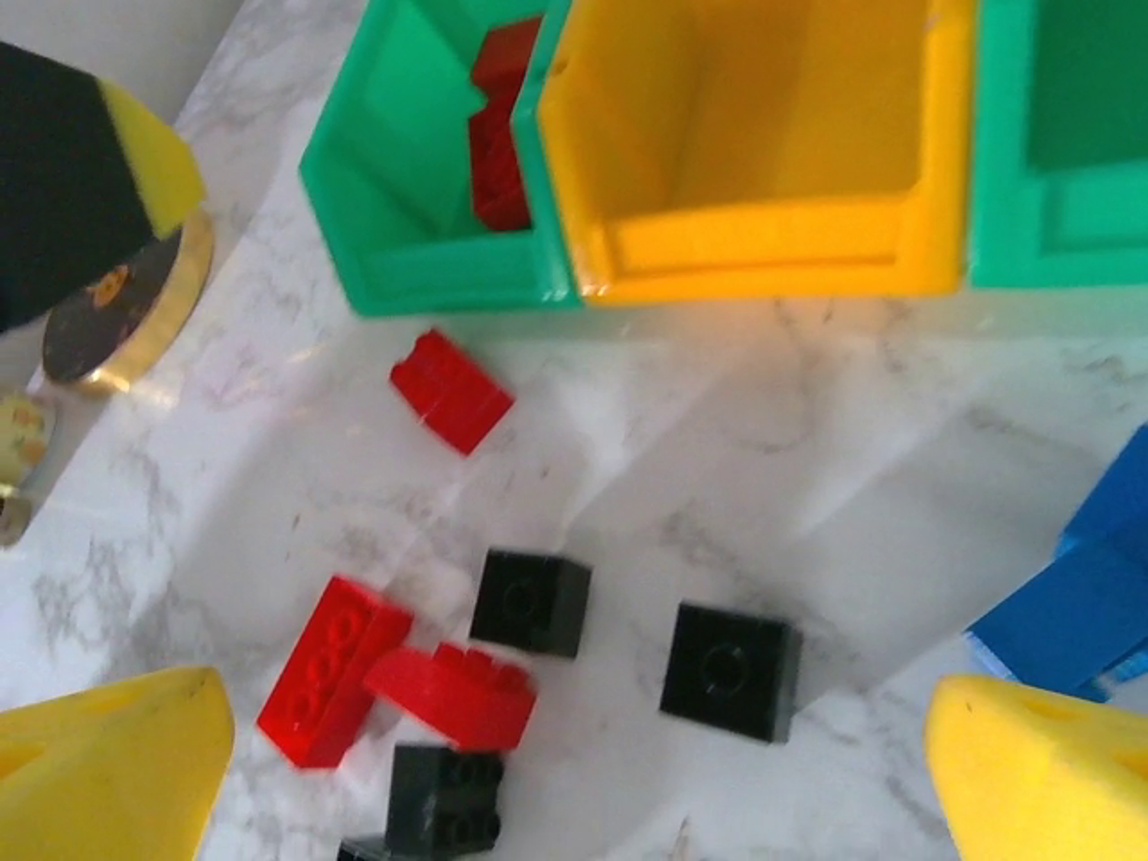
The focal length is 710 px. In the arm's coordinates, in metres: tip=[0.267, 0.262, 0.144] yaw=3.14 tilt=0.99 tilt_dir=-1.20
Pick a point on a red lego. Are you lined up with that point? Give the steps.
Red lego: pixel (313, 716)
Where the gripper would land if lowered straight down: (804, 749)
Gap right in the picture ≈ -0.169 m
Gap up in the picture ≈ 0.013 m
Picture right, in the arm's axes = (cos(yaw), sin(yaw)) = (cos(3.14), sin(3.14)) = (-1.000, 0.002)
Picture up, in the arm's axes = (-sin(yaw), cos(yaw)) = (-0.002, -1.000)
Move = gap right · picture right + gap up · picture up = -0.169 · (-1.000, 0.002) + 0.013 · (-0.002, -1.000) = (0.169, -0.013) m
Target = tip + move = (0.267, 0.262) + (0.169, -0.013) = (0.436, 0.249) m
Distance to move = √(0.169² + (-0.013)²) = 0.169 m
Lined up (within 0.02 m)? 0.169 ≥ 0.02, so no
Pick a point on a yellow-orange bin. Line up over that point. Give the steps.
Yellow-orange bin: pixel (747, 147)
Where the gripper would land if lowered straight down: (804, 749)
Gap right in the picture ≈ 0.011 m, ignoring height (the point only appears left of the landing spot because of the viewpoint)
Gap up in the picture ≈ 0.213 m
Picture right, in the arm's axes = (cos(yaw), sin(yaw)) = (cos(3.14), sin(3.14)) = (-1.000, 0.002)
Picture up, in the arm's axes = (-sin(yaw), cos(yaw)) = (-0.002, -1.000)
Move = gap right · picture right + gap up · picture up = 0.011 · (-1.000, 0.002) + 0.213 · (-0.002, -1.000) = (-0.011, -0.213) m
Target = tip + move = (0.267, 0.262) + (-0.011, -0.213) = (0.256, 0.049) m
Distance to move = √((-0.011)² + (-0.213)²) = 0.213 m
Lined up before moving (within 0.02 m)? 0.213 ≥ 0.02, so no
